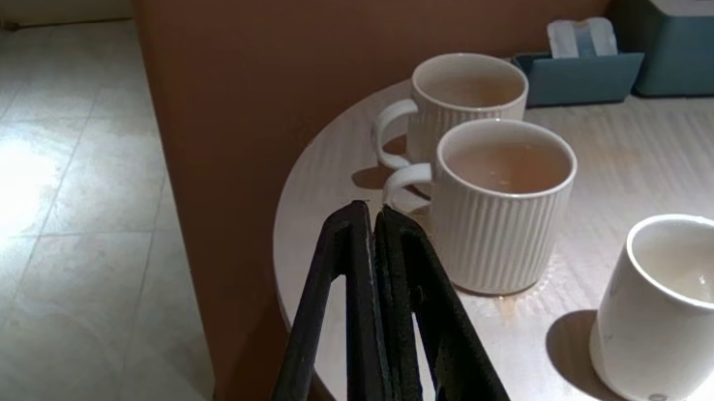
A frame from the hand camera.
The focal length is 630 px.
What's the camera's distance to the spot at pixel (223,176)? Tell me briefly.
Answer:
Roughly 33.8 inches from the viewpoint.
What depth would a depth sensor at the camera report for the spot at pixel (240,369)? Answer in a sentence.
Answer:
The depth is 45.0 inches.
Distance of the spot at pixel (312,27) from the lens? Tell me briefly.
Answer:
Approximately 29.2 inches.
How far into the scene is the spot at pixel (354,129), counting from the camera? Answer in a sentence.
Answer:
I'd estimate 25.4 inches.
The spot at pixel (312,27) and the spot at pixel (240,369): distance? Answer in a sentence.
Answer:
That's roughly 26.5 inches.
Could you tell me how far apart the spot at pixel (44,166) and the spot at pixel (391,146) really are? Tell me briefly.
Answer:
Approximately 61.5 inches.
